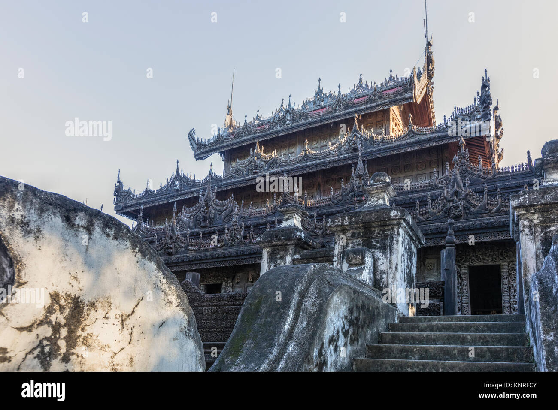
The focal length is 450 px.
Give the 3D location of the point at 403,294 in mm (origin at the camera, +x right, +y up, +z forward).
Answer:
(1544, -1114, 5586)

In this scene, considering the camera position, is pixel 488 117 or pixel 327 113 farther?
pixel 327 113

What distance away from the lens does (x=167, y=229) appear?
64.7 ft

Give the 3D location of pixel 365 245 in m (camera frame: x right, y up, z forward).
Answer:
(1.12, -0.52, 5.83)

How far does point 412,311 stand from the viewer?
584cm

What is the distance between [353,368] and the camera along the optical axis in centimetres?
402

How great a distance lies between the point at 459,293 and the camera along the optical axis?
13.3 m

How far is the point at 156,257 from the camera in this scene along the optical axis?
2.42 m

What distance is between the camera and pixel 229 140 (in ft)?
97.5

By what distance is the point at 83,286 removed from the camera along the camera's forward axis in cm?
204

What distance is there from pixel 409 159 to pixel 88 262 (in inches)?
817

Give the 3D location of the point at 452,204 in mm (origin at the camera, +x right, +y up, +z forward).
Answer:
(4704, 6, 12219)

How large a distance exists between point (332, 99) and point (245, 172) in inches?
297

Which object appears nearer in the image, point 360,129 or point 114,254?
point 114,254

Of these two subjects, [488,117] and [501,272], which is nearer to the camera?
[501,272]

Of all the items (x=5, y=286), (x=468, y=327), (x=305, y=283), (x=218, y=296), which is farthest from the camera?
(x=218, y=296)

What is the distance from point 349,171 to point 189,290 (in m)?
15.2

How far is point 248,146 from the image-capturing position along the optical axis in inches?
1157

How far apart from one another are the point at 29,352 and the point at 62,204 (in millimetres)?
638

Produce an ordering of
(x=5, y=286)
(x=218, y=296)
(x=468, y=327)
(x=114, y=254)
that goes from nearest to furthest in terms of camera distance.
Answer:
(x=5, y=286) → (x=114, y=254) → (x=468, y=327) → (x=218, y=296)

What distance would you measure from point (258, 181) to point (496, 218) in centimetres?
1408

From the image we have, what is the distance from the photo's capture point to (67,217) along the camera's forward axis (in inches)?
80.8

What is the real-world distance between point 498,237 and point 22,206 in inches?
464
